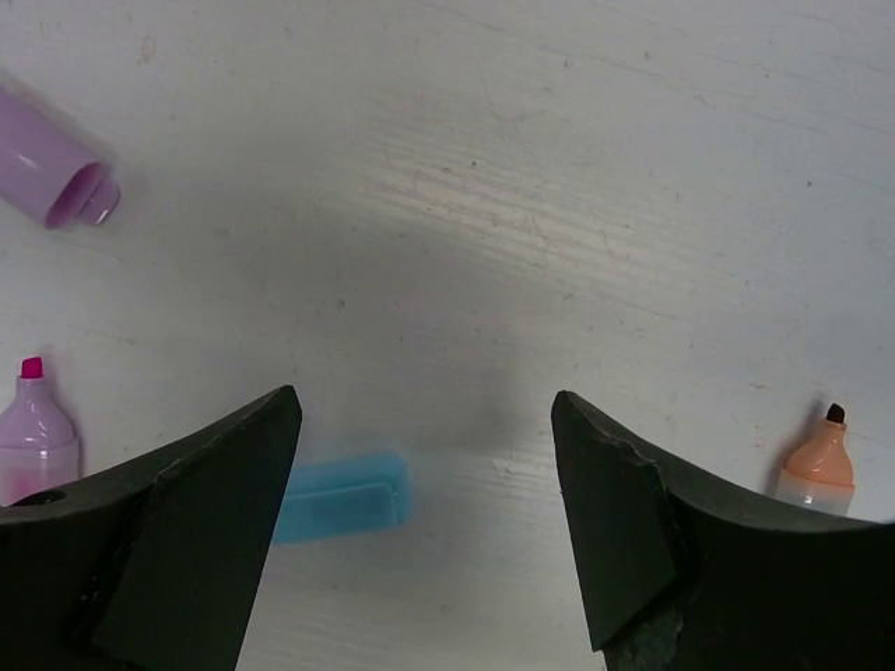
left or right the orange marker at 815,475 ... right
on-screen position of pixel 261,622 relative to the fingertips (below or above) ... below
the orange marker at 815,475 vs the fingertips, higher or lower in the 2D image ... lower
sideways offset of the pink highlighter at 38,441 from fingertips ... left by 11.3 centimetres
